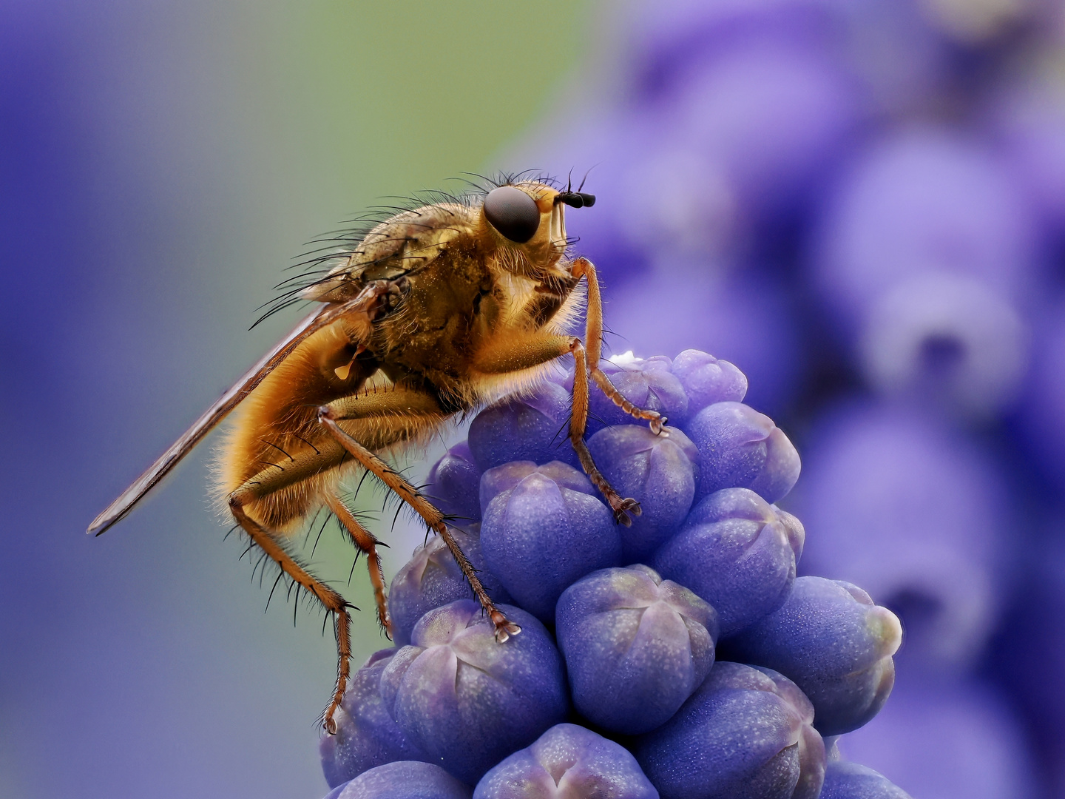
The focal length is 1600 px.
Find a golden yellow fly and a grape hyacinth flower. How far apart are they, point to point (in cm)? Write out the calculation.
Golden yellow fly: at (404, 376), depth ≈ 3.5 cm
Grape hyacinth flower: at (474, 687), depth ≈ 2.5 cm
Offset across the image ≈ 0.5 cm
Depth offset = 3.5 − 2.5 = 1.0 cm
Total distance = √(offset across the image² + depth offset²) = √(0.5² + 1.0²) = 1.1 cm
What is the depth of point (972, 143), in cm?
4.0
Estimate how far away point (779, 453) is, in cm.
2.7
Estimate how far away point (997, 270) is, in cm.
3.5
